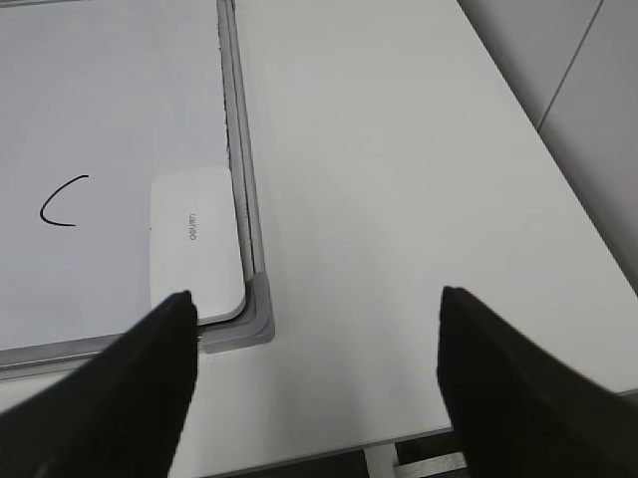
1. How far should you strafe to line up with the thin black stroke?
left by 0.193 m
2. how much further forward from the gripper tips to the thin black stroke
about 0.300 m
